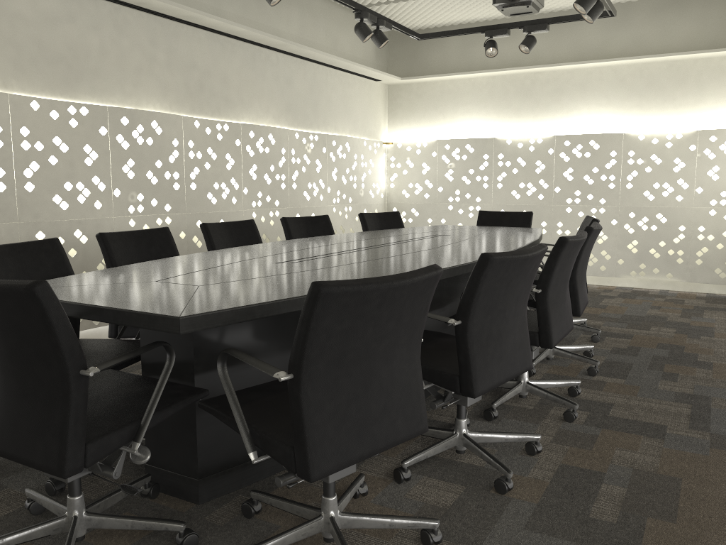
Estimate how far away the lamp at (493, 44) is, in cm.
459.4
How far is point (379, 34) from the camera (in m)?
4.269
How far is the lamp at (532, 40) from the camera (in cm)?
446.4
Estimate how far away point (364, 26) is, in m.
4.077
